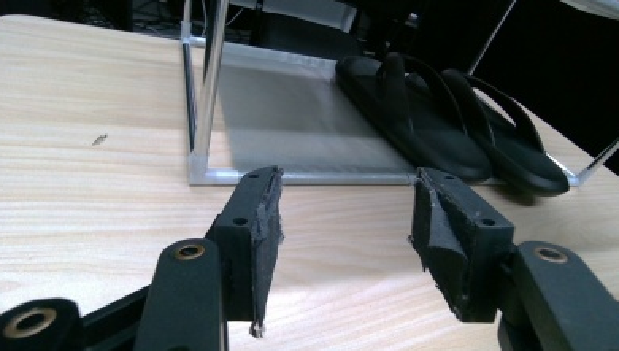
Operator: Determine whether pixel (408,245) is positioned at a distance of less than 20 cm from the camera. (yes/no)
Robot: No.
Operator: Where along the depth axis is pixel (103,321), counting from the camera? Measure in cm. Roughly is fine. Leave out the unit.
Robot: 6
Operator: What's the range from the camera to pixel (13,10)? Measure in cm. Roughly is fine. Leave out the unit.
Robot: 123
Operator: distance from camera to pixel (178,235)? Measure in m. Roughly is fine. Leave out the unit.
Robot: 0.22
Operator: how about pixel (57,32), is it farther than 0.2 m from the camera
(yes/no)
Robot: Yes.
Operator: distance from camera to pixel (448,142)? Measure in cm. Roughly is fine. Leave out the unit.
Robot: 35
